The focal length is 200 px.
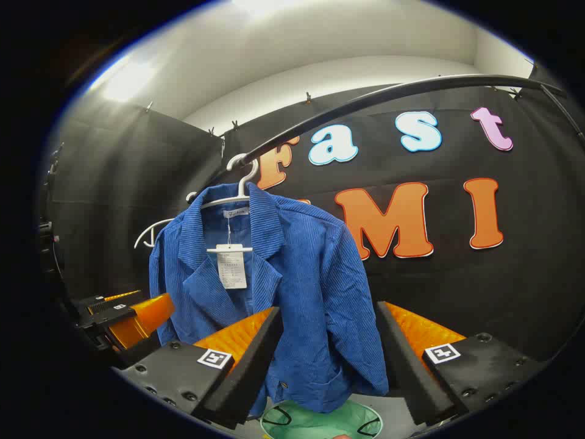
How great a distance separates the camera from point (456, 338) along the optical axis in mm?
53

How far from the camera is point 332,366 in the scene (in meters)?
0.284

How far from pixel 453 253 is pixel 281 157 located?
36.89 inches

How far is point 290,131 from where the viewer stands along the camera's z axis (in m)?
0.265

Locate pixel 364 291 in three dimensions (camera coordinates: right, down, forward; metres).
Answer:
(0.122, 0.144, 0.299)

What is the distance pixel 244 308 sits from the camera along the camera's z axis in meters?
0.352

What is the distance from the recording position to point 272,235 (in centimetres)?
31.0

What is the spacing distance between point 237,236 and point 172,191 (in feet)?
2.957

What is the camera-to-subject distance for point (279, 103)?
1.379 metres

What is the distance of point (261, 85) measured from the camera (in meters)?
1.628

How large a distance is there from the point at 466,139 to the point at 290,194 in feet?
2.830

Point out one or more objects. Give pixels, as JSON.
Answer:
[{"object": "green hamper", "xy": [323, 420]}]

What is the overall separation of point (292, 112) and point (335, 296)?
1141mm

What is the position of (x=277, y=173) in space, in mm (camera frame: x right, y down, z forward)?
(-82, -267, 976)

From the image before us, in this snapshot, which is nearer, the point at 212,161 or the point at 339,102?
the point at 339,102

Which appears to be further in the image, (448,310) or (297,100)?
(297,100)

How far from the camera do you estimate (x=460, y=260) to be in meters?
0.478
